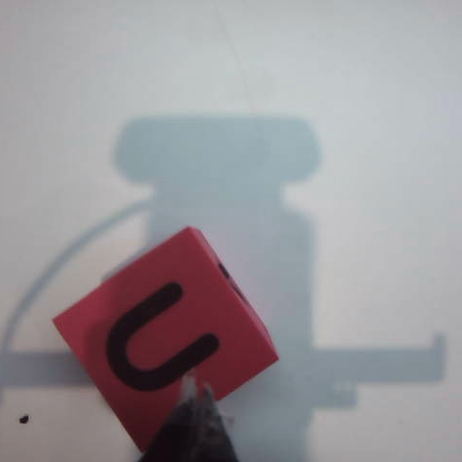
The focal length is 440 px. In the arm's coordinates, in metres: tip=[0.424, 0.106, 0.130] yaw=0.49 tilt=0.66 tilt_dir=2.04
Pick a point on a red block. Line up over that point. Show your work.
Red block: at (170, 317)
Spot straight below the gripper: (209, 364)
Gap right in the image ~ -0.012 m
Gap up in the image ~ 0.014 m
Image right, in the arm's axes = (cos(yaw), sin(yaw)) = (cos(0.49), sin(0.49)) = (0.882, 0.471)
Image up, in the arm's axes = (-sin(yaw), cos(yaw)) = (-0.471, 0.882)
Move = gap right * image right + gap up * image up = -0.012 * (0.882, 0.471) + 0.014 * (-0.471, 0.882) = (-0.017, 0.007) m
Target = tip + move = (0.424, 0.106) + (-0.017, 0.007) = (0.407, 0.113) m
Distance to move = sqrt((-0.017)**2 + 0.007**2) = 0.018 m
Lined up already (within 0.02 m)? 0.018 < 0.02, so yes
